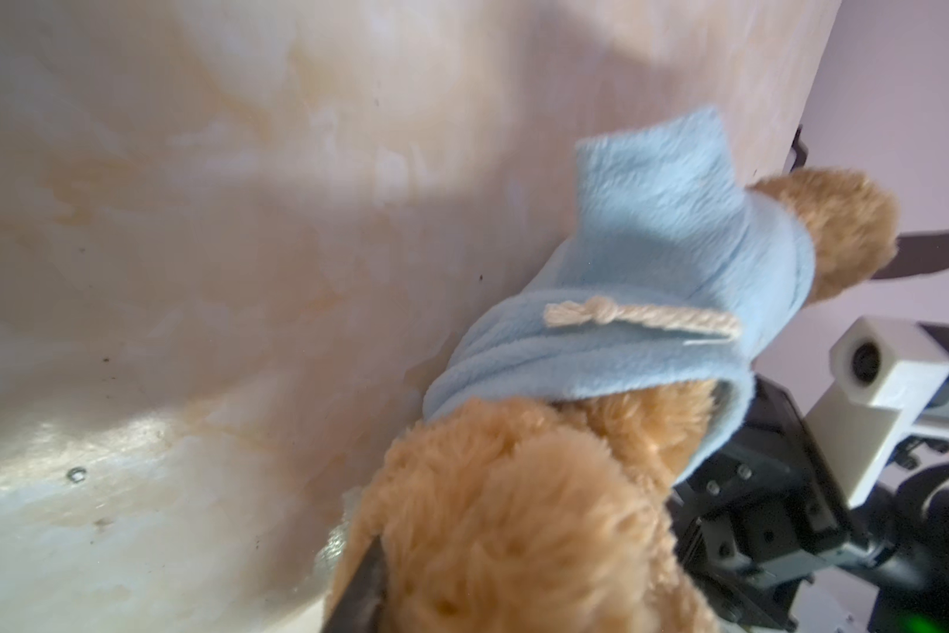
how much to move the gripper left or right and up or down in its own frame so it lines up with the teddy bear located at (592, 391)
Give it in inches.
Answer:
right: 1.6 inches, then up: 1.0 inches
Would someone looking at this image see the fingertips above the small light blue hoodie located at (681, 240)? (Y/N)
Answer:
N
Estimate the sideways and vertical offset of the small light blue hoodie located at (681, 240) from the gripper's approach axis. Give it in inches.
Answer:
right: 3.1 inches, then up: 2.2 inches
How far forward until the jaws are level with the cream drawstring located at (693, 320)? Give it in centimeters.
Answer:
4.3 centimeters
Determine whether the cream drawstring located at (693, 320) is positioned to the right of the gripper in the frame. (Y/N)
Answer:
Y
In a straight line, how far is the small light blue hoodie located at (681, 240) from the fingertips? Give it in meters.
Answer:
0.120 meters
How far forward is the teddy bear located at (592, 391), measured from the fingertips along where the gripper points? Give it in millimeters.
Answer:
28 millimeters
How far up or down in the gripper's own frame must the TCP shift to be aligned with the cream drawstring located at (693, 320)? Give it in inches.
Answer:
up: 1.5 inches
